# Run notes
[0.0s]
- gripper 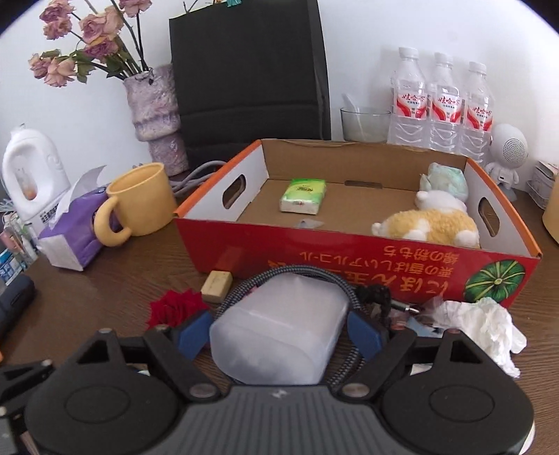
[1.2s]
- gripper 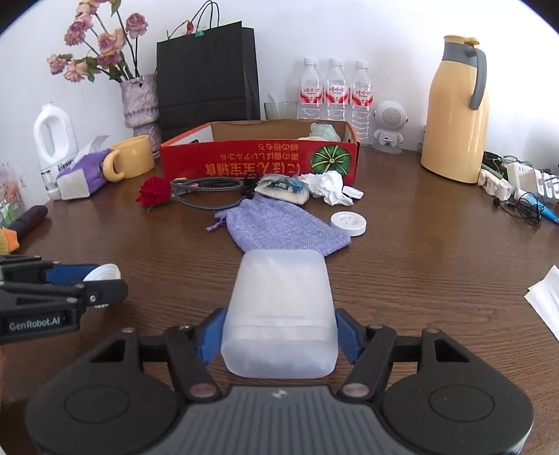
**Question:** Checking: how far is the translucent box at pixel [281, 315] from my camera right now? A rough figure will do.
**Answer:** About 12 cm.

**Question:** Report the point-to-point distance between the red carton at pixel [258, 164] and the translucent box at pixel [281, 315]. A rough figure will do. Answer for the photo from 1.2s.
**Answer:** About 32 cm.

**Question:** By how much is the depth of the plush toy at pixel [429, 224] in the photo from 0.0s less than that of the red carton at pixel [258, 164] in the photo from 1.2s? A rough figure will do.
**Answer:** 18 cm.

